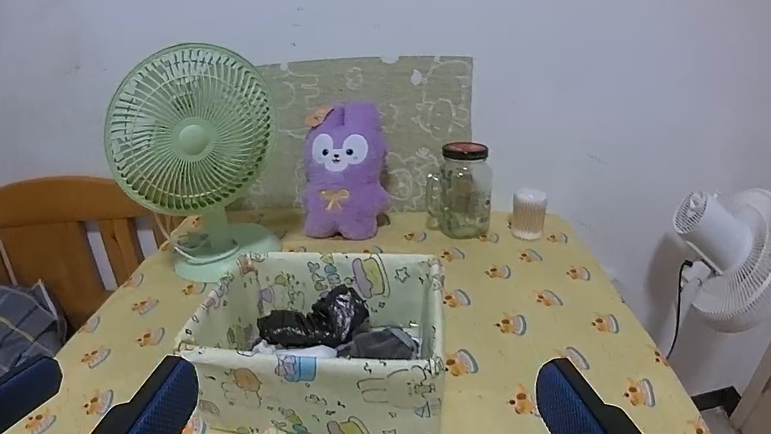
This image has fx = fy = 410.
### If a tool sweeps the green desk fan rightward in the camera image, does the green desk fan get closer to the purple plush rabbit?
yes

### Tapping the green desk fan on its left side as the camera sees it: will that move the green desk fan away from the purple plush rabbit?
no

